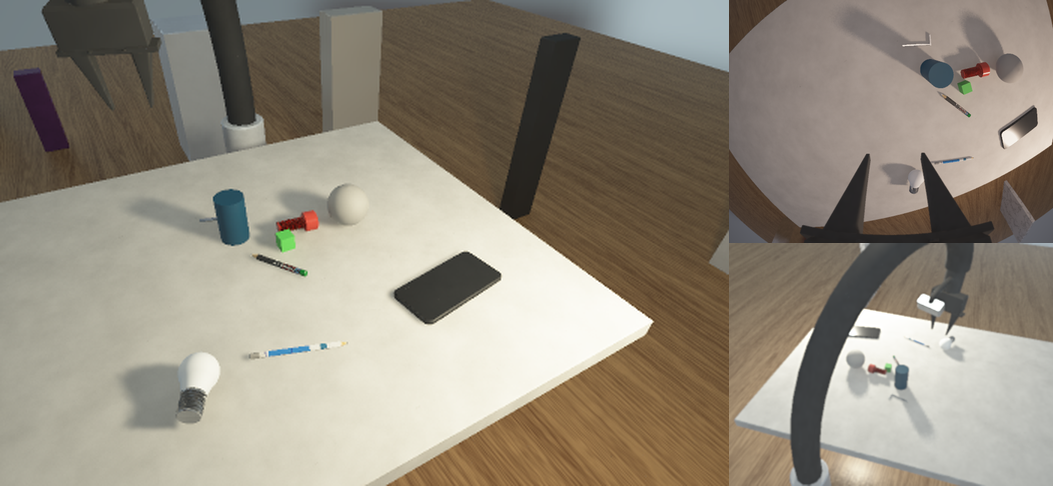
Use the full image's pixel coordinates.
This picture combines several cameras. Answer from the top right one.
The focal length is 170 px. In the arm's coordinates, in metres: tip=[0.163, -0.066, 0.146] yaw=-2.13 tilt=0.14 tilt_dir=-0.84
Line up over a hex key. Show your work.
Hex key: pixel (919, 44)
Spot straight below the gripper: (889, 88)
Offset right in the image: about 0.059 m
Offset up in the image: about 0.090 m
Image right, in the arm's axes = (cos(yaw), sin(yaw)) = (cos(-2.13), sin(-2.13)) = (-0.531, -0.848)
Image up, in the arm's axes = (-sin(yaw), cos(yaw)) = (0.848, -0.531)
Move = offset right * image right + offset up * image up = 0.059 * (-0.531, -0.848) + 0.090 * (0.848, -0.531) = (0.045, -0.098) m
New position = tip + move = (0.163, -0.066) + (0.045, -0.098) = (0.208, -0.164) m
Distance to move = sqrt(0.045^2 + (-0.098)^2) = 0.108 m
Lined up before moving (within 0.02 m)? 0.108 >= 0.02, so no
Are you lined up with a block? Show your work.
Block: pixel (965, 87)
Spot straight below the gripper: (889, 88)
Offset right in the image: about 0.155 m
Offset up in the image: about 0.006 m
Image right, in the arm's axes = (cos(yaw), sin(yaw)) = (cos(-2.13), sin(-2.13)) = (-0.531, -0.848)
Image up, in the arm's axes = (-sin(yaw), cos(yaw)) = (0.848, -0.531)
Move = offset right * image right + offset up * image up = 0.155 * (-0.531, -0.848) + 0.006 * (0.848, -0.531) = (-0.077, -0.135) m
New position = tip + move = (0.163, -0.066) + (-0.077, -0.135) = (0.086, -0.201) m
Distance to move = sqrt((-0.077)^2 + (-0.135)^2) = 0.155 m
Lined up (within 0.02 m)? 0.155 >= 0.02, so no
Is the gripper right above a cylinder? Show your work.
Cylinder: pixel (937, 73)
Spot straight below the gripper: (889, 88)
Offset right in the image: about 0.076 m
Offset up in the image: about 0.042 m
Image right, in the arm's axes = (cos(yaw), sin(yaw)) = (cos(-2.13), sin(-2.13)) = (-0.531, -0.848)
Image up, in the arm's axes = (-sin(yaw), cos(yaw)) = (0.848, -0.531)
Move = offset right * image right + offset up * image up = 0.076 * (-0.531, -0.848) + 0.042 * (0.848, -0.531) = (-0.005, -0.087) m
New position = tip + move = (0.163, -0.066) + (-0.005, -0.087) = (0.158, -0.153) m
Distance to move = sqrt((-0.005)^2 + (-0.087)^2) = 0.087 m
Lined up (within 0.02 m)? 0.087 >= 0.02, so no
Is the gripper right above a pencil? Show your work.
Pencil: pixel (956, 105)
Spot straight below the gripper: (889, 88)
Offset right in the image: about 0.146 m
Offset up in the image: about -0.039 m
Image right, in the arm's axes = (cos(yaw), sin(yaw)) = (cos(-2.13), sin(-2.13)) = (-0.531, -0.848)
Image up, in the arm's axes = (-sin(yaw), cos(yaw)) = (0.848, -0.531)
Move = offset right * image right + offset up * image up = 0.146 * (-0.531, -0.848) + (-0.039) * (0.848, -0.531) = (-0.111, -0.103) m
New position = tip + move = (0.163, -0.066) + (-0.111, -0.103) = (0.052, -0.169) m
Distance to move = sqrt((-0.111)^2 + (-0.103)^2) = 0.151 m
Lined up (within 0.02 m)? 0.151 >= 0.02, so no
